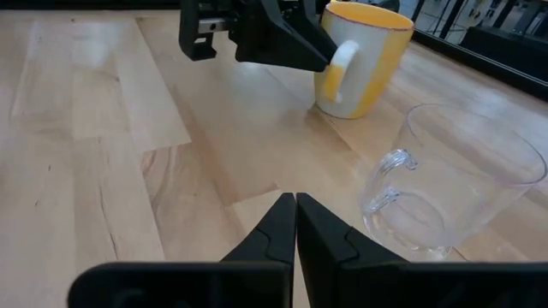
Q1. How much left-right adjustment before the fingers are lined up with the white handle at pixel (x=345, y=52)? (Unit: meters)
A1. right by 0.052 m

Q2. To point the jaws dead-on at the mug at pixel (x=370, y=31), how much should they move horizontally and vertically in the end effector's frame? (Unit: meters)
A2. right by 0.073 m, up by 0.072 m

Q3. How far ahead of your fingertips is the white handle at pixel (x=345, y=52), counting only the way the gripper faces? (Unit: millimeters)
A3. 158 mm

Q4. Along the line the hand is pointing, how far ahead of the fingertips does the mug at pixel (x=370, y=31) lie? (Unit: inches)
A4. 6.5 in

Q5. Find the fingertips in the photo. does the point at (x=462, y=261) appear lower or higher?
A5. lower

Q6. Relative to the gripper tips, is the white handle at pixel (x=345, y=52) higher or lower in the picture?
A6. higher

